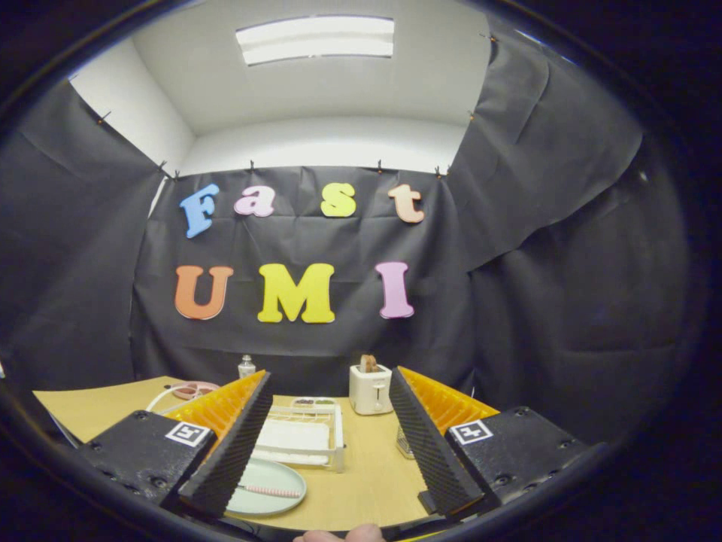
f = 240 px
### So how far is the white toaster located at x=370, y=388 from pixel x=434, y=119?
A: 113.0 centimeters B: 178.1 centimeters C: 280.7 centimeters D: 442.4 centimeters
C: 280.7 centimeters

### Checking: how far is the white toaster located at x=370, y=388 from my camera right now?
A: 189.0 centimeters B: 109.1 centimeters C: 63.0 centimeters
C: 63.0 centimeters

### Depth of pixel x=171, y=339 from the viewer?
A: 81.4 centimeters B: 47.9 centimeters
A: 81.4 centimeters

